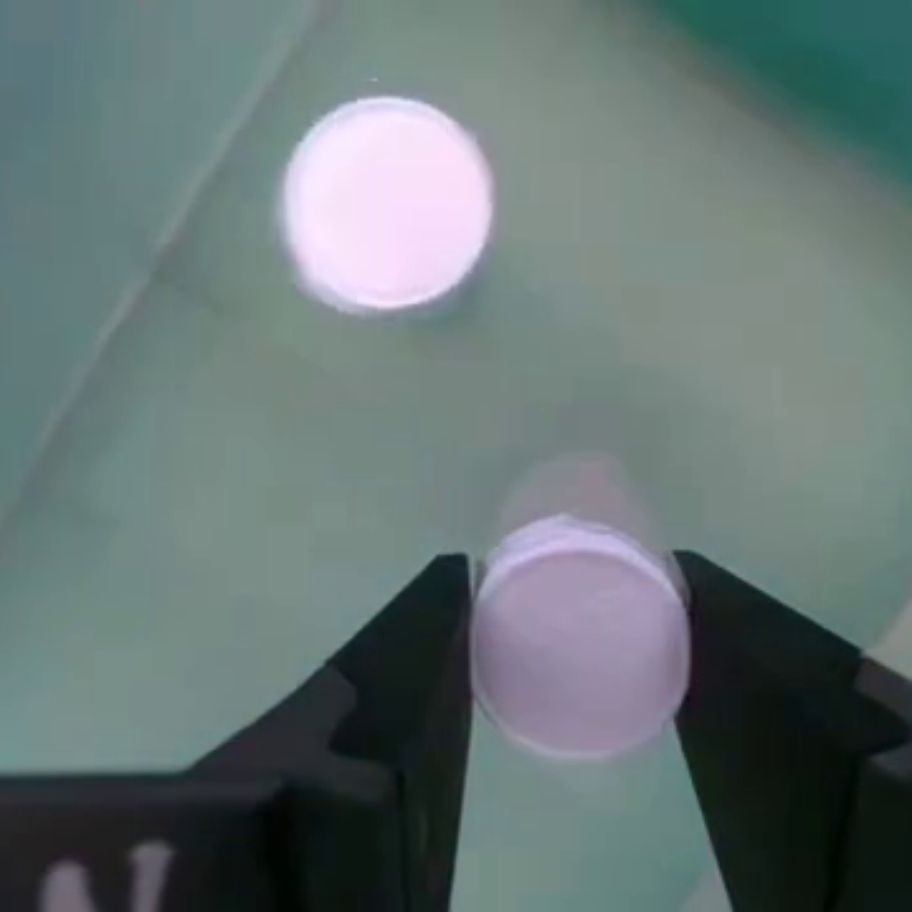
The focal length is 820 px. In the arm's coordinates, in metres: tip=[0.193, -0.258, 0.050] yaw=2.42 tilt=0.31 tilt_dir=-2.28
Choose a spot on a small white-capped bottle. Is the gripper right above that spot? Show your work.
Small white-capped bottle: pixel (573, 632)
Where the gripper would land: (577, 597)
Gap right in the image ~ -0.002 m
Gap up in the image ~ -0.001 m
Image right, in the arm's axes = (cos(yaw), sin(yaw)) = (cos(2.42), sin(2.42)) = (-0.751, 0.661)
Image up, in the arm's axes = (-sin(yaw), cos(yaw)) = (-0.661, -0.751)
Move = gap right * image right + gap up * image up = -0.002 * (-0.751, 0.661) + (-0.001) * (-0.661, -0.751) = (0.002, -0.001) m
Target = tip + move = (0.193, -0.258) + (0.002, -0.001) = (0.195, -0.259) m
Length of the move = sqrt(0.002**2 + (-0.001)**2) = 0.002 m
Lined up (within 0.02 m)? 0.002 < 0.02, so yes
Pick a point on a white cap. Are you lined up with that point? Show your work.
White cap: pixel (497, 665)
Where the gripper would land: (577, 597)
Gap right in the image ~ -0.011 m
Gap up in the image ~ -0.004 m
Image right, in the arm's axes = (cos(yaw), sin(yaw)) = (cos(2.42), sin(2.42)) = (-0.751, 0.661)
Image up, in the arm's axes = (-sin(yaw), cos(yaw)) = (-0.661, -0.751)
Move = gap right * image right + gap up * image up = -0.011 * (-0.751, 0.661) + (-0.004) * (-0.661, -0.751) = (0.011, -0.004) m
Target = tip + move = (0.193, -0.258) + (0.011, -0.004) = (0.204, -0.262) m
Length of the move = sqrt(0.011**2 + (-0.004)**2) = 0.012 m
Lined up (within 0.02 m)? 0.012 < 0.02, so yes
